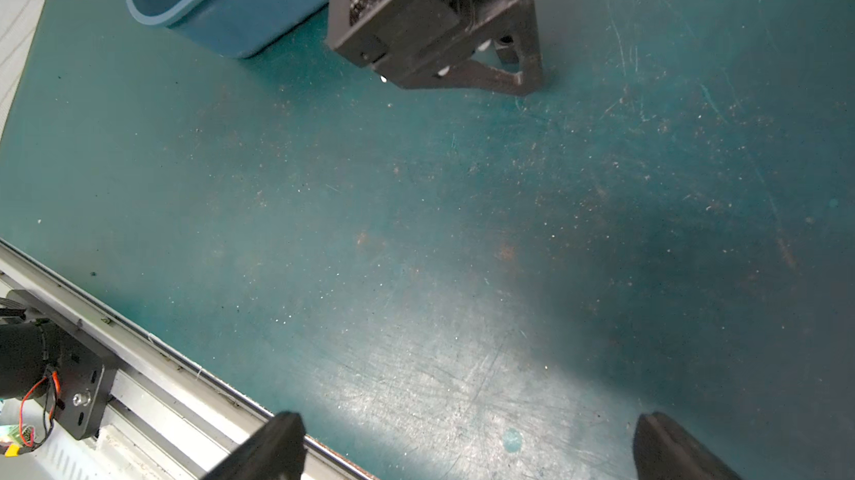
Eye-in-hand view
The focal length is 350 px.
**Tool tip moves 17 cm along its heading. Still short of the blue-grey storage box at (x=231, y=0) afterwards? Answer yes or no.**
Yes.

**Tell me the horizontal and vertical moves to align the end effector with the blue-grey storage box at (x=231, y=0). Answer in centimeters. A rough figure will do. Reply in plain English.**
Needs 17 cm to the left and 12 cm up to point at the blue-grey storage box at (x=231, y=0).

